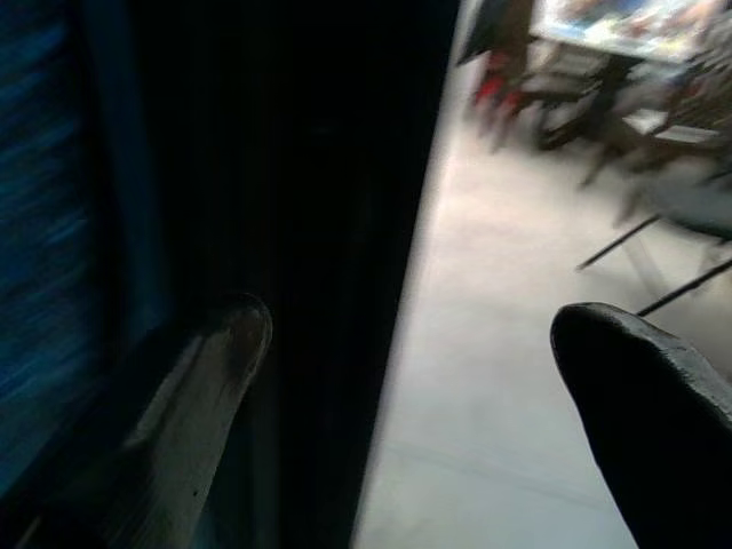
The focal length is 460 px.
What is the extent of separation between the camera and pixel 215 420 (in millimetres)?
78

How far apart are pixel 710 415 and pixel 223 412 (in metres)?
0.07

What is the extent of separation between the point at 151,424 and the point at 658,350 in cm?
7.4

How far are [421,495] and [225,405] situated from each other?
0.83 metres

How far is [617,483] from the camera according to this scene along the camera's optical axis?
0.254 ft

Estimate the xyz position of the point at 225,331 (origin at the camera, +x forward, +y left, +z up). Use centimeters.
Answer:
(8.0, 2.4, -1.0)

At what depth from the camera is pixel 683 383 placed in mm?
66

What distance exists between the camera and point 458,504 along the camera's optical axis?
2.678ft

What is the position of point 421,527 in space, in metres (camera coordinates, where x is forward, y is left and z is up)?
(0.790, -0.097, -0.436)

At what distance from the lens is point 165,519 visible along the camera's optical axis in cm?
6.3

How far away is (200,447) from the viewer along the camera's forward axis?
7.2 centimetres

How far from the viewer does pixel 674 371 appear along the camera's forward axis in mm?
68

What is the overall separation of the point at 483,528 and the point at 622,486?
0.84 meters

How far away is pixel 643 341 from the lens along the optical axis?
0.07m

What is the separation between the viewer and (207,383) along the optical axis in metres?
0.07

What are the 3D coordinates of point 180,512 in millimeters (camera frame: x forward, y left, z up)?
(67, 27, -35)
